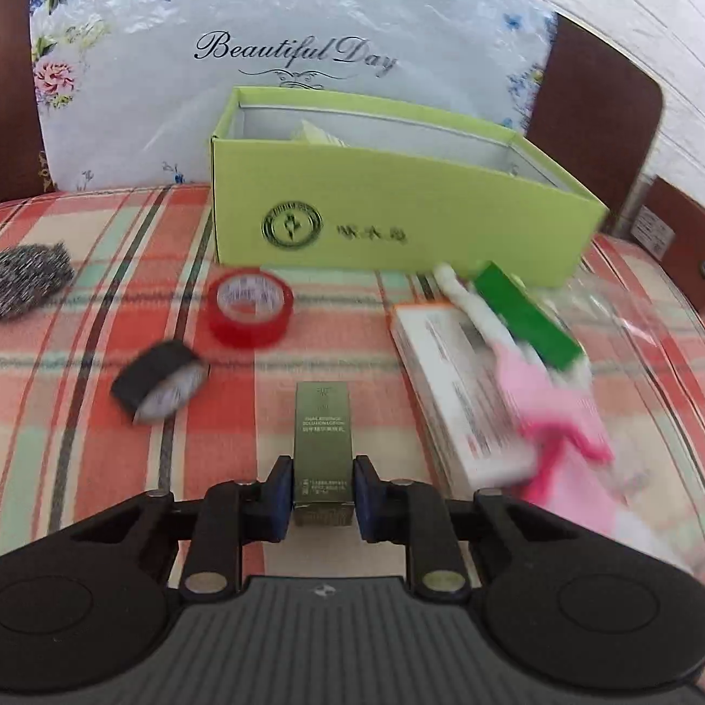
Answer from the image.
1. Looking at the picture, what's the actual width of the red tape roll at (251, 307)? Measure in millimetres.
I'd estimate 46 millimetres.
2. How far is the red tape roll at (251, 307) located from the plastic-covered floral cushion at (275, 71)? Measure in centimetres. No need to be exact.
My estimate is 23 centimetres.
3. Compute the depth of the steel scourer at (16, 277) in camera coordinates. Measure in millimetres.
Its depth is about 178 millimetres.
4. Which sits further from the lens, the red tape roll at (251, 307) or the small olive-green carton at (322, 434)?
That's the red tape roll.
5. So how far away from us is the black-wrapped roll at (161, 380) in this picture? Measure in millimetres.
Approximately 163 millimetres.
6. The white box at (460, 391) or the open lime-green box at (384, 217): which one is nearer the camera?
The white box, I think.
